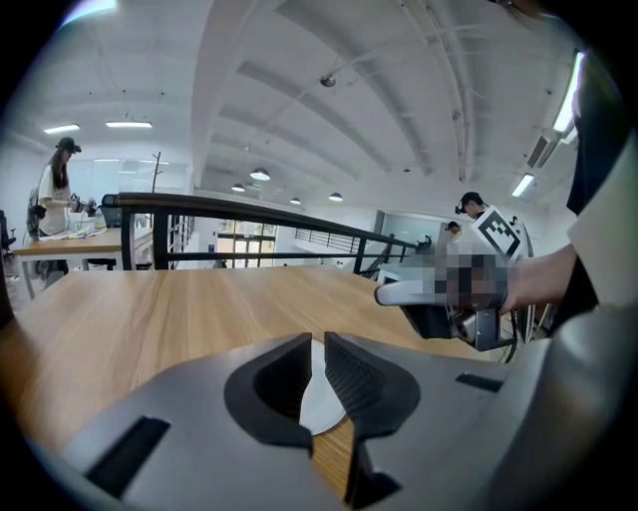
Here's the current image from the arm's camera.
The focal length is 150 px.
I need the actual distance from point (332, 206) to point (378, 130), not the on-screen one.
A: 6.7 meters
B: 3.9 meters
B
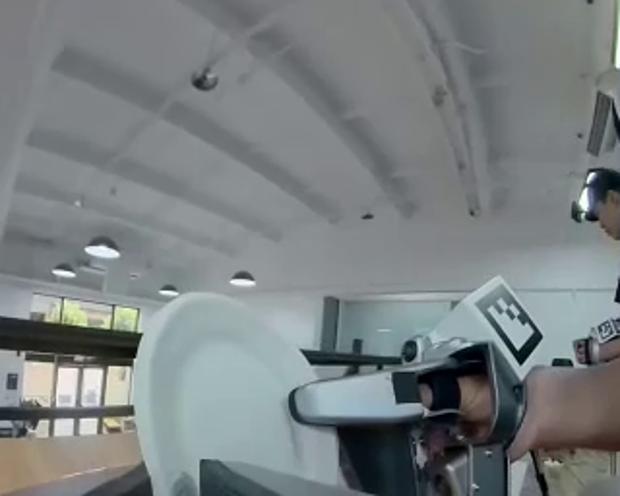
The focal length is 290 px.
I need the actual distance from point (37, 278) to point (99, 413), not the on-screen one.
A: 6.5 meters
B: 11.9 meters
A
